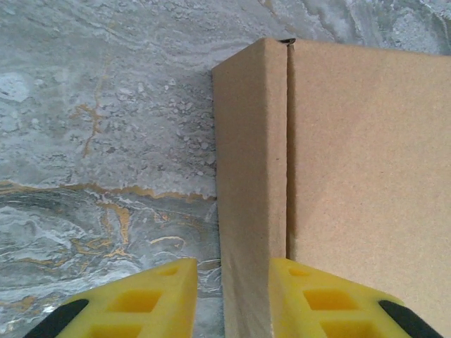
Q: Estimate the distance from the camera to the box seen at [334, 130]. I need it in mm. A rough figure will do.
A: I'd say 98 mm.
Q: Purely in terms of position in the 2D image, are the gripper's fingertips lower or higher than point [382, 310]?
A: In the 2D image, the gripper's fingertips appear higher than point [382, 310].
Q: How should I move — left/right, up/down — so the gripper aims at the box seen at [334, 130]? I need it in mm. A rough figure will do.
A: It needs 36 mm right and 42 mm up.
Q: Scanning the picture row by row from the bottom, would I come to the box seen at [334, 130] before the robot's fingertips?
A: No.
